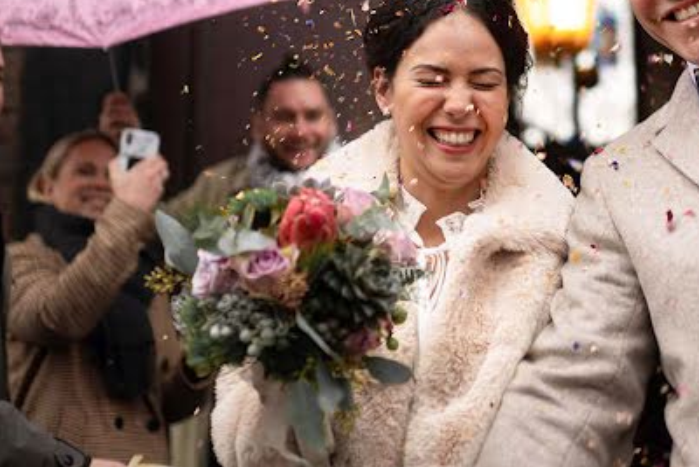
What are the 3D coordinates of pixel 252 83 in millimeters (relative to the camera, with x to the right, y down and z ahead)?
(-398, -620, 5581)

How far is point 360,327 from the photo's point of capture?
2.49 m

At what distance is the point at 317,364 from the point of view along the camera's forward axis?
8.21ft

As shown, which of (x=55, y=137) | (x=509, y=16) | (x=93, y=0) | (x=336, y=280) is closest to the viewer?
(x=336, y=280)

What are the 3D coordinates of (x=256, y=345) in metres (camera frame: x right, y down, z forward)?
(-0.16, 0.20, 2.45)

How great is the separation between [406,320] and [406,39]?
66cm

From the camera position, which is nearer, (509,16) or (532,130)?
(509,16)

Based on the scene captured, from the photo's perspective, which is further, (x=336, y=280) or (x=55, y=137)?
(x=55, y=137)

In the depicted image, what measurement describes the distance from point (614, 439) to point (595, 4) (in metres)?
3.70

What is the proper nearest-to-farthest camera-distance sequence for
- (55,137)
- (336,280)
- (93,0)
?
1. (336,280)
2. (93,0)
3. (55,137)

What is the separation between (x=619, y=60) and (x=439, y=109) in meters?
3.68

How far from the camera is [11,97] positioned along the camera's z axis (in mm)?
5424

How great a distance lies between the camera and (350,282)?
247 cm

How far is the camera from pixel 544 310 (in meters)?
2.75

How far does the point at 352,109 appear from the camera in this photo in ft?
16.1

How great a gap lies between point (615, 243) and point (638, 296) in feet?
0.38

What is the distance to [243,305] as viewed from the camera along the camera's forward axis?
2.49m

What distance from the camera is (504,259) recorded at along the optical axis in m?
2.83

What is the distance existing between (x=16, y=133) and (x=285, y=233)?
125 inches

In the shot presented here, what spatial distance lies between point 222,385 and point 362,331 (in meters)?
0.49

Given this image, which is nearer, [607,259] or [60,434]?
[607,259]

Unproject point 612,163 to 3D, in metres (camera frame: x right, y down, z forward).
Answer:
(0.54, -0.14, 2.72)

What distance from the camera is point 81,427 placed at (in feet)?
14.3
